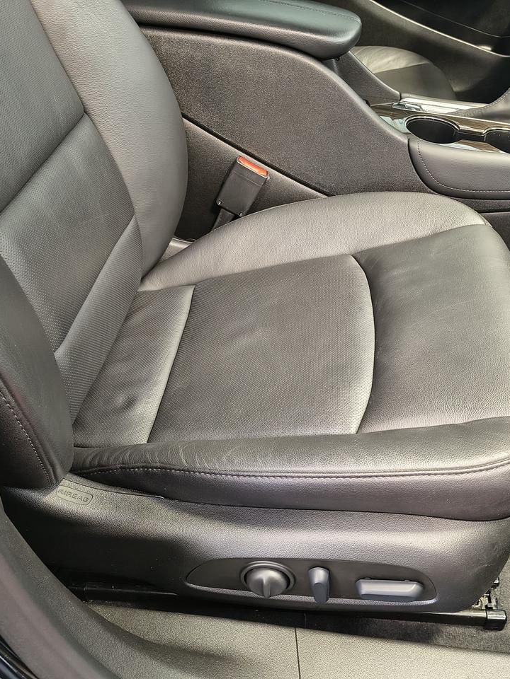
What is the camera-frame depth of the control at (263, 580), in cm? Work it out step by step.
Edges: (241, 579), (292, 579)
True span across the line of sight ≈ 5.5 cm
Apparent span = 292 − 241 = 51 px
Focal length ≈ 630 px
Distance from the camera = focal length × true span ÷ apparent span = 630 × 5.5 ÷ 51 = 67.9 cm
